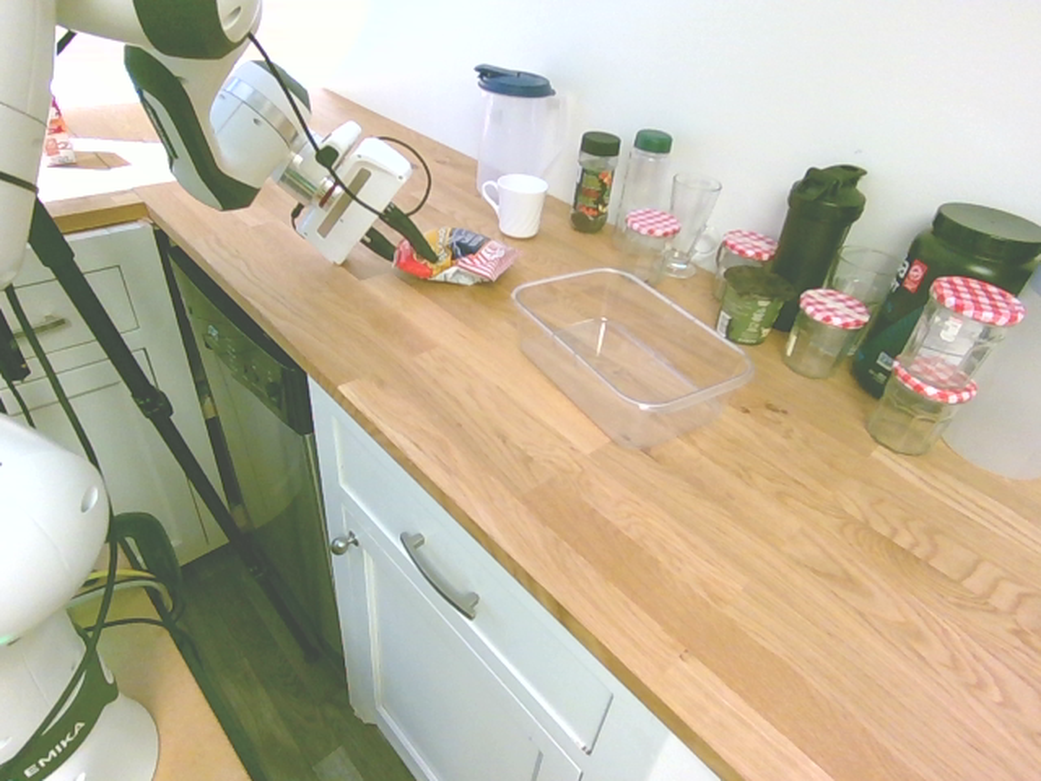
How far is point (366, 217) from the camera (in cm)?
86.9
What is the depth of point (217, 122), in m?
0.693
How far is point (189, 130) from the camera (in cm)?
60.3
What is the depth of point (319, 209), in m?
0.874
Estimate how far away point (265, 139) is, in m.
0.714
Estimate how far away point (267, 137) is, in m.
0.715
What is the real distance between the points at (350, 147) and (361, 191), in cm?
6.1
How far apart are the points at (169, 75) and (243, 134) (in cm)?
15.8
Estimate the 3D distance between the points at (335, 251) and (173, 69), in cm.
39.0
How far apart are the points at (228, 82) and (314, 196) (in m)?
0.163
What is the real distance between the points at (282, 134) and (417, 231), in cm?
22.3
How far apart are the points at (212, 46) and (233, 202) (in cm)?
21.3
